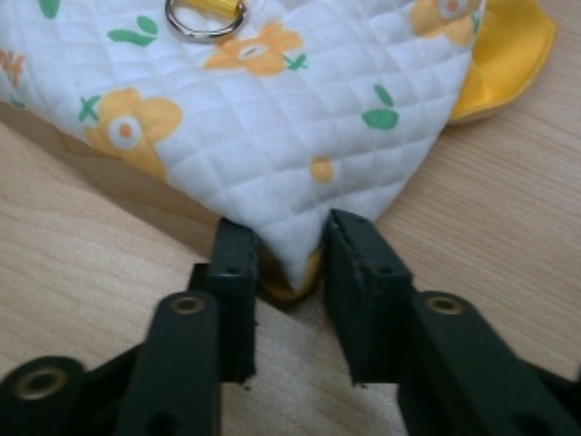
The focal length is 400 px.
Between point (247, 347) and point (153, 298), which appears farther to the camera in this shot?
point (153, 298)

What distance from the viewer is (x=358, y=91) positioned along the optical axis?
0.10 m

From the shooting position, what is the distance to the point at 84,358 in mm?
96

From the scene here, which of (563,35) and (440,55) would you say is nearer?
(440,55)

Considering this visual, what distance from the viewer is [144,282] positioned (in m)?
0.11

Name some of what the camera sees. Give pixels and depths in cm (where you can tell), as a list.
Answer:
- garment [236, 117]: 8.6 cm
- metal ring [204, 19]

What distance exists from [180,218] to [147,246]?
0.01 meters

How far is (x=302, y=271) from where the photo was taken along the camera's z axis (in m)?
0.09

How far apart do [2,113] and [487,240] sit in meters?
0.17

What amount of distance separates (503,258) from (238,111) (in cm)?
8.9

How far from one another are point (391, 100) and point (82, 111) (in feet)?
0.24

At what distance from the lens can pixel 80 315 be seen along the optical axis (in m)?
0.10

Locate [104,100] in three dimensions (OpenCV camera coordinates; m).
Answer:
(-0.042, -0.027, 0.086)

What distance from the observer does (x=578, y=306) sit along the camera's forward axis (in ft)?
0.38

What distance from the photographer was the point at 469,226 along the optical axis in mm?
125

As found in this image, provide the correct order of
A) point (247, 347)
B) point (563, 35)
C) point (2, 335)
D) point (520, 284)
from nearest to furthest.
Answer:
1. point (247, 347)
2. point (2, 335)
3. point (520, 284)
4. point (563, 35)

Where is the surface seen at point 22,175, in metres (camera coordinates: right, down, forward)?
(-0.087, -0.014, 0.121)

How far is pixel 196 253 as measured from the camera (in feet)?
0.37
